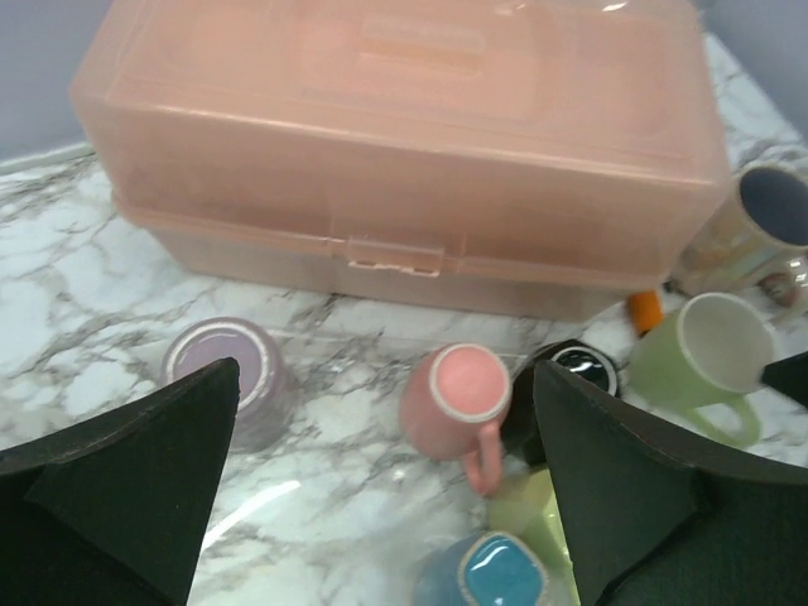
If a marble started at the green mug at pixel <707, 354> and rolled straight toward the left edge of the photo, would it cross the photo's centre line? Answer in JSON.
=> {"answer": "yes"}
If the green mug at pixel <707, 354> were turned to face the pink mug at pixel <461, 392>, would it be facing to the right or left in the photo? Answer in JSON.
=> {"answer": "left"}
